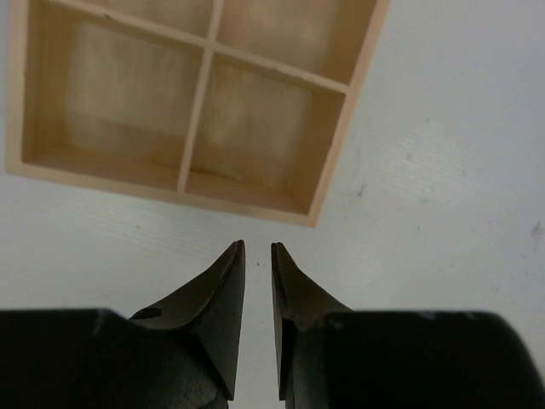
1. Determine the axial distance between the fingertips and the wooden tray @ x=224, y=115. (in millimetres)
101 mm
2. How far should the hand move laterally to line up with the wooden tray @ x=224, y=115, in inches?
left by 1.0 in
